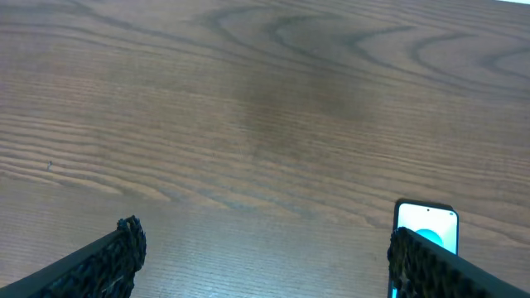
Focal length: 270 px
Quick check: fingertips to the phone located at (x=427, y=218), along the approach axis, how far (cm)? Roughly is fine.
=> Roughly 18 cm.
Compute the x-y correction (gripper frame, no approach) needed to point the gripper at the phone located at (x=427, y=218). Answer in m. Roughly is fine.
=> You'd move 0.19 m right and 0.14 m down.
